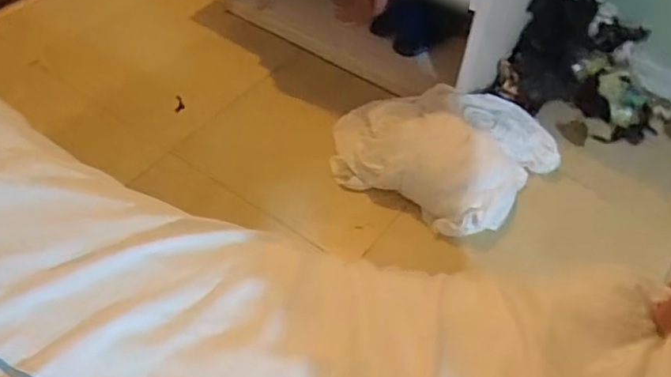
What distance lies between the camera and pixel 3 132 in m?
0.84

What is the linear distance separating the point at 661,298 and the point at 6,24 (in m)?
2.10

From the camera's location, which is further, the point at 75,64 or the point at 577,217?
the point at 75,64

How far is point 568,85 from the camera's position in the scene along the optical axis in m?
1.72

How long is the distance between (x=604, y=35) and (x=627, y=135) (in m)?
0.30

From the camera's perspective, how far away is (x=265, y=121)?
64.68 inches

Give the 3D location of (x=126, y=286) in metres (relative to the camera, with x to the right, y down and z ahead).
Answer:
(-0.237, 0.111, 0.655)

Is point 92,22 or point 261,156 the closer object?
point 261,156

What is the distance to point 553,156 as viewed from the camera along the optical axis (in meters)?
1.60

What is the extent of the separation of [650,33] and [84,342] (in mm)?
1696

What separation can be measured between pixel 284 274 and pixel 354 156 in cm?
88.3

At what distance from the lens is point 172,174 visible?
155.7cm

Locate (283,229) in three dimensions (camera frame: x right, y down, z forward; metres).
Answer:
(-0.133, 0.104, 1.477)

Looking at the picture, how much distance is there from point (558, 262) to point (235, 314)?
962 millimetres

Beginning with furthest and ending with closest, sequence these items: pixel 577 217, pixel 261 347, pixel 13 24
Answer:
pixel 13 24 > pixel 577 217 > pixel 261 347

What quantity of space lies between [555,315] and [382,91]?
52.37 inches

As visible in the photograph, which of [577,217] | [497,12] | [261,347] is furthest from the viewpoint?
[497,12]

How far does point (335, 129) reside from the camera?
1638mm

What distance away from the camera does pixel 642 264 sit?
4.702 ft

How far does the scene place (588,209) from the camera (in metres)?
1.53

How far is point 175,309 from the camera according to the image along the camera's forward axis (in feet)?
2.12

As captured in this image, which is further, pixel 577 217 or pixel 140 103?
pixel 140 103

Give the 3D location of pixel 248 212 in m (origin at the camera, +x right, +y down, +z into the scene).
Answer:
(-0.224, 0.061, 1.495)
